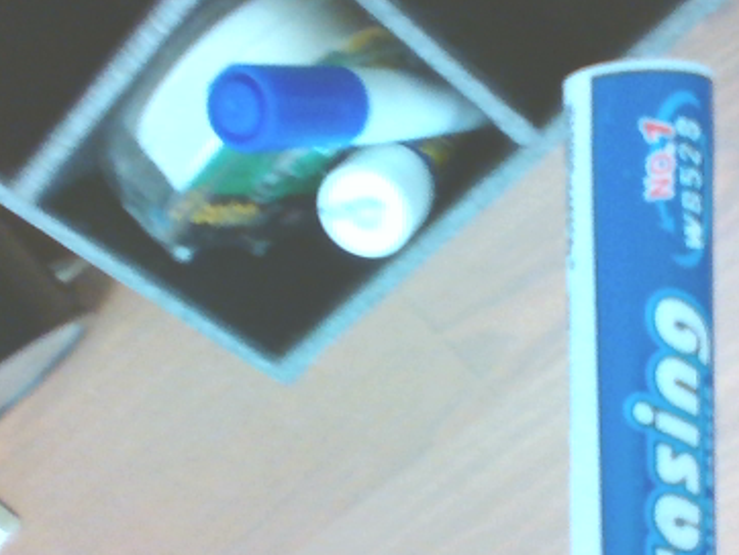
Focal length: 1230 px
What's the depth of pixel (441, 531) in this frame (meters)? Close to 0.387 meters.
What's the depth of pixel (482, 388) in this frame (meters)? Close to 0.364 meters.
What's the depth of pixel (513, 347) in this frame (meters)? Close to 0.357 meters.
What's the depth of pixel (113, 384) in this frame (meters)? Close to 0.401 meters.
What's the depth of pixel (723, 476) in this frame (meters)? Close to 0.354 meters.
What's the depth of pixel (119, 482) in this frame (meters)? Close to 0.415 meters.
